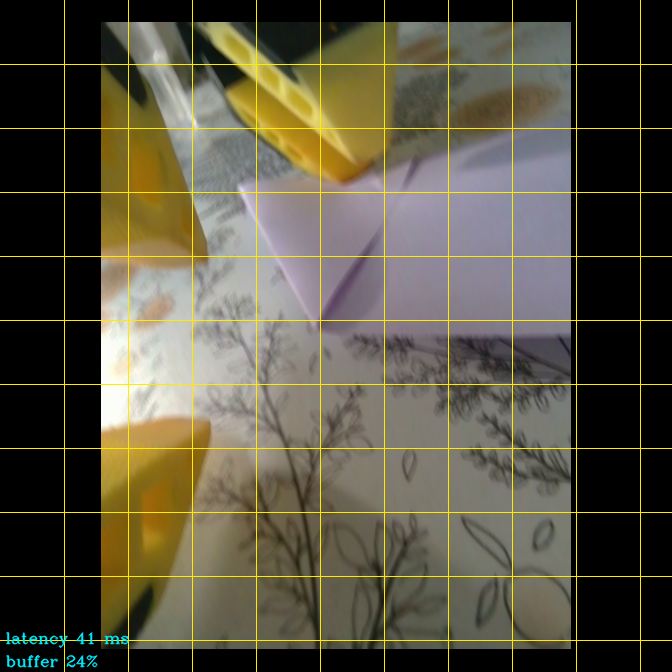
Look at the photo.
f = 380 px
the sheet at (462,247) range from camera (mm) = 108
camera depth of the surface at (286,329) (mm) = 113
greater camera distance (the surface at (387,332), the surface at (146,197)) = surface at (387,332)
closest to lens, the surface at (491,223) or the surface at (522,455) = surface at (522,455)
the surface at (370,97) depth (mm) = 118
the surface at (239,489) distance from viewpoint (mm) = 83
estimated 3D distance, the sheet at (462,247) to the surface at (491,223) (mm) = 12
